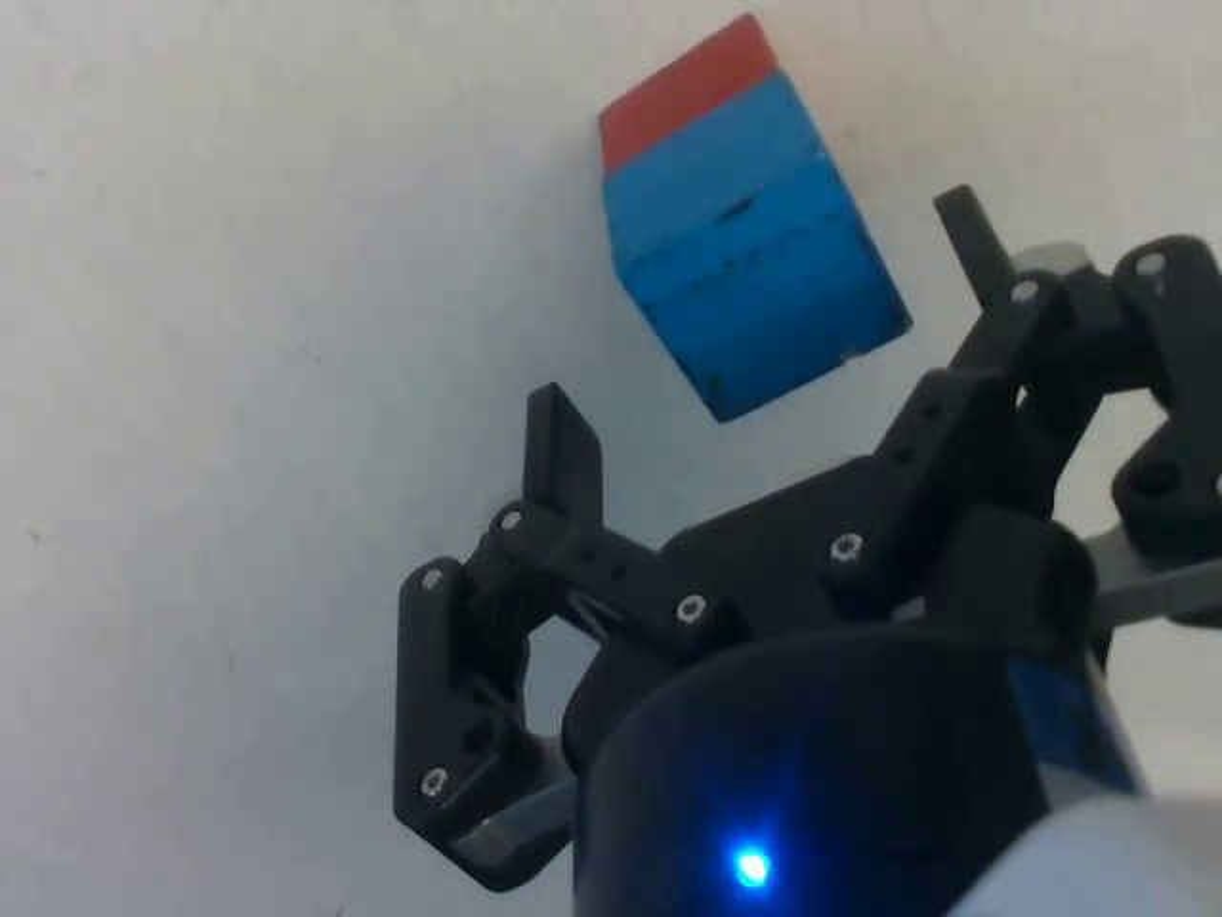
**Question:** How broad is the blue cube at (749, 264) (cm)? No need to be exact.
**Answer:** Approx. 5 cm.

**Question:** Find the depth of the red cube at (690, 94). I need it in cm. No need to be exact.
**Answer:** Approx. 29 cm.

**Question:** how long the blue cube at (749, 264) in real life
I need it in cm. No need to be exact.
**Answer:** Approx. 7 cm.

